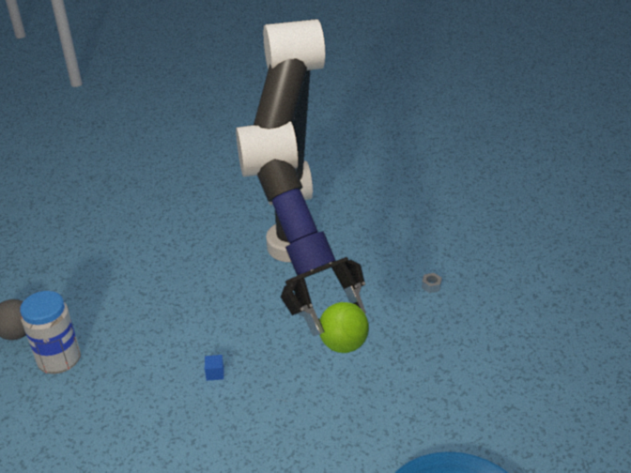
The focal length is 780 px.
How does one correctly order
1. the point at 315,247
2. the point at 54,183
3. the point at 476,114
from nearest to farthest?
the point at 315,247 → the point at 54,183 → the point at 476,114

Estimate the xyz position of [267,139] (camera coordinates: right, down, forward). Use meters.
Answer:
(-0.066, -0.133, 1.068)

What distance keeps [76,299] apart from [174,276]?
175 millimetres

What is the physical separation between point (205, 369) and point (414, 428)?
334mm

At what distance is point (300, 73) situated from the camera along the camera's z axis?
1095 mm

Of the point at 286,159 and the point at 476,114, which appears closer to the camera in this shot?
the point at 286,159

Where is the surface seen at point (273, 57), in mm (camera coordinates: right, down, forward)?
(-58, -247, 1081)

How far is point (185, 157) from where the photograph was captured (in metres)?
1.746

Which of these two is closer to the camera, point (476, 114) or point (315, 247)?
point (315, 247)

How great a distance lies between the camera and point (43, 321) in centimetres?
118.0

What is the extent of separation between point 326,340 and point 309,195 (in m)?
0.391

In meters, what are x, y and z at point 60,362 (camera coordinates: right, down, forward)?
(-0.401, 0.199, 1.235)

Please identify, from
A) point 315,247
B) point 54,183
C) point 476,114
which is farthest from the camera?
point 476,114

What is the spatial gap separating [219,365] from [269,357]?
0.090 metres

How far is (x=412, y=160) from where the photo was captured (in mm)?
1720

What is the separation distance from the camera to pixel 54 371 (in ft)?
4.077

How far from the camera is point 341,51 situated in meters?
2.152

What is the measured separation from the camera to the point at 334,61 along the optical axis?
6.902 ft

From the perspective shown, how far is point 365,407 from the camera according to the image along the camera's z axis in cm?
118.8

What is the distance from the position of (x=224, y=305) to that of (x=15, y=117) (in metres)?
0.873

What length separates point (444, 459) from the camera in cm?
109.0

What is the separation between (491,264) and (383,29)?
3.450 feet
